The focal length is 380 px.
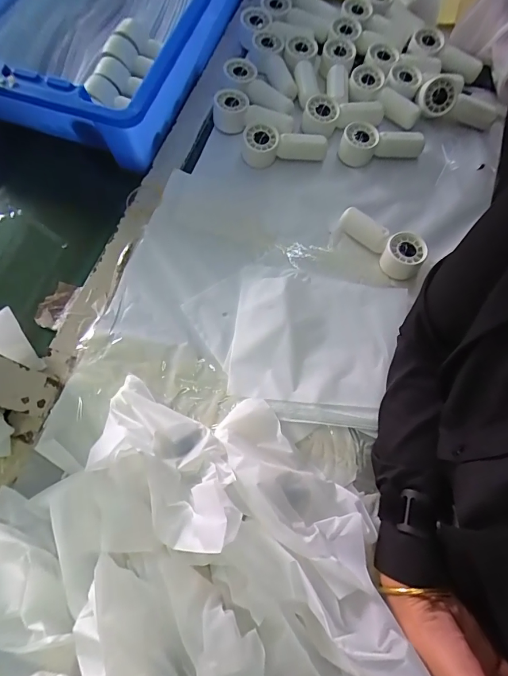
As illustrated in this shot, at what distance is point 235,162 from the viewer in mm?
513

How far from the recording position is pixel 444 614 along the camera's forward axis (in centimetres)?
29.0

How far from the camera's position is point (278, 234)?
0.484 m

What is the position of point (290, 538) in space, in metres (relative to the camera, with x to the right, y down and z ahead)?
(0.030, 0.167, 0.316)

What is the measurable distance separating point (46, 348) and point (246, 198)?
12.06 inches

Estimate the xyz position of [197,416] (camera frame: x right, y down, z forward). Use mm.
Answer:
(-60, 84, 404)

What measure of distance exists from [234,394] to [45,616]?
9.43 inches

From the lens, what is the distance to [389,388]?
0.363m

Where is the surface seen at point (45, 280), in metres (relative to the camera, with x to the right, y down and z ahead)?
(-0.262, -0.072, 0.479)

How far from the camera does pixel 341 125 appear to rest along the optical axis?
0.513 metres

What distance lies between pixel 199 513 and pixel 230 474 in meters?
0.043

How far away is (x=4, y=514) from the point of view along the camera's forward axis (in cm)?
36.3

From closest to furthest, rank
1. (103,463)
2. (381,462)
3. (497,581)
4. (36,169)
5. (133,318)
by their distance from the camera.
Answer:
(497,581), (103,463), (381,462), (133,318), (36,169)

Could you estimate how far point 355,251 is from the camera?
1.558 ft

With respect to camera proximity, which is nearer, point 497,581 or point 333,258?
point 497,581

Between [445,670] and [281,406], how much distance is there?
0.234m

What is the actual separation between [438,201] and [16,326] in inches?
21.16

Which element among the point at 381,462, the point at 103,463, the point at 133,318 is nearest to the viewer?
the point at 103,463

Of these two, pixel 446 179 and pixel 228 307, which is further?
pixel 446 179

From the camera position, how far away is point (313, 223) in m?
0.488

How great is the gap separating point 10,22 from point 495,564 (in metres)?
0.913

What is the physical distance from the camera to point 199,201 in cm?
49.3

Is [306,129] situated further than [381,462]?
Yes
